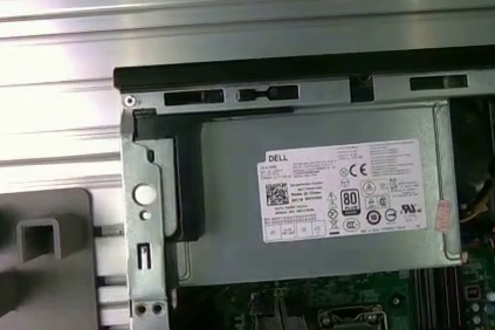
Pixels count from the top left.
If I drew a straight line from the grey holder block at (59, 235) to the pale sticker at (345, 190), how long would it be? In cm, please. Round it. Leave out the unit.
21
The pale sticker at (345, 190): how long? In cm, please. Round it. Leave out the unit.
8
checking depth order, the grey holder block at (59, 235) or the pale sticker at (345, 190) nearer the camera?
pale sticker
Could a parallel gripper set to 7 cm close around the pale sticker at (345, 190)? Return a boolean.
true
